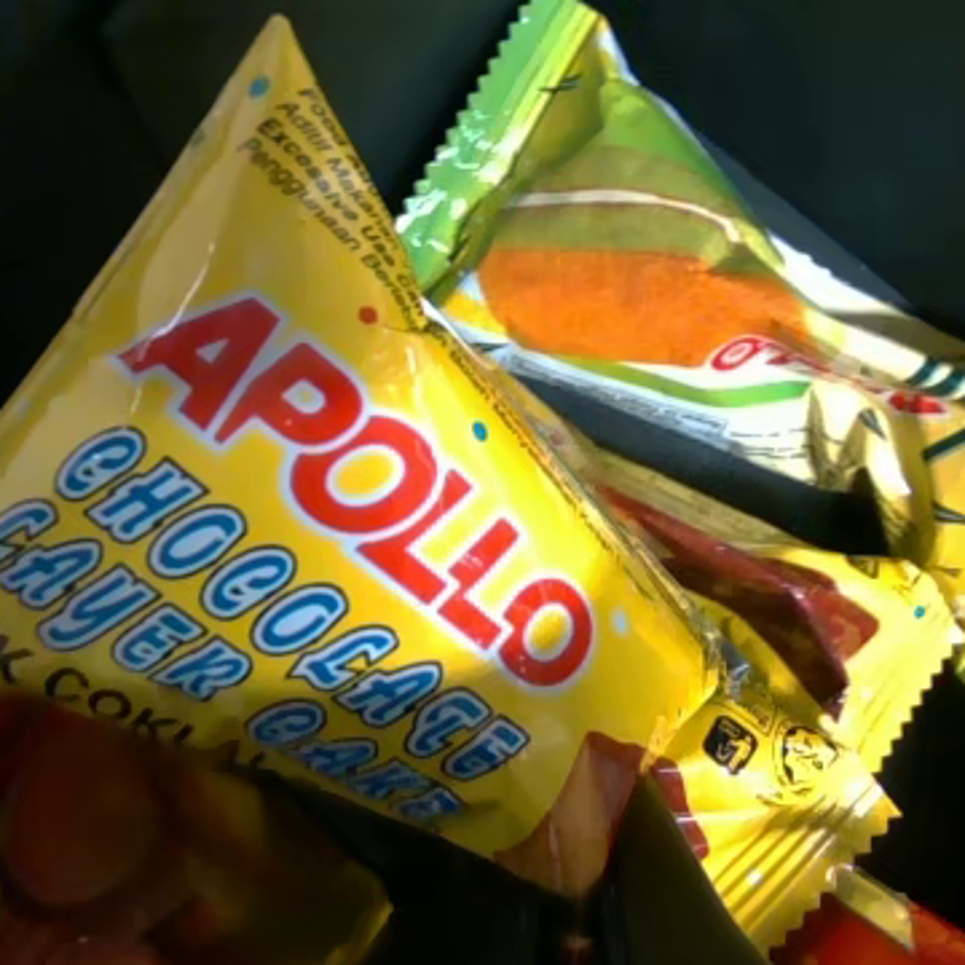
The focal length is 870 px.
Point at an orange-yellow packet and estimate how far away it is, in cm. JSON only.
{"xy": [33, 843], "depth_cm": 9.8}
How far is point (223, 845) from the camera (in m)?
0.104
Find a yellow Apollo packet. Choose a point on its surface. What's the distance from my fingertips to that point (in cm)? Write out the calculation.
Where the fingertips would meet: pixel (557, 791), depth ≈ 9.5 cm
Yellow Apollo packet: pixel (258, 545), depth ≈ 6.0 cm
Forward = object depth - fingertip depth = 6.0 - 9.5 = -3.5 cm
Right of the fingertips ≈ -2.0 cm
Down from the fingertips ≈ -2.9 cm
Total distance = √(forward² + right² + down²) = √((-3.5)² + (-2.0)² + (-2.9)²) = 5.0 cm
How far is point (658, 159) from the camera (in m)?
0.123
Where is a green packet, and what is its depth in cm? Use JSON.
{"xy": [604, 272], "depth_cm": 12.0}
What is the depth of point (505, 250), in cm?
12.4
